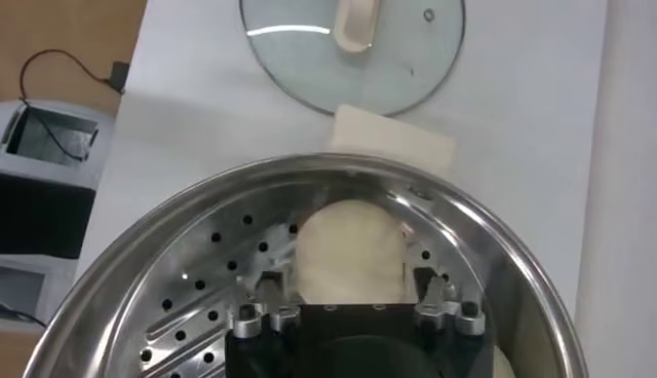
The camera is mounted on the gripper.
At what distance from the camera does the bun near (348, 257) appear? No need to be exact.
approximately 22cm
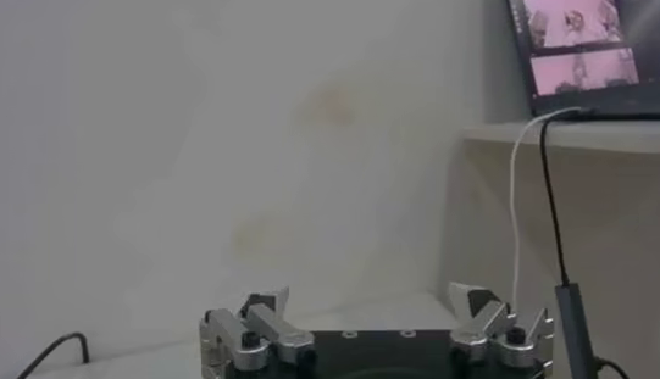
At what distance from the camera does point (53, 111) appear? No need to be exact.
approximately 56cm
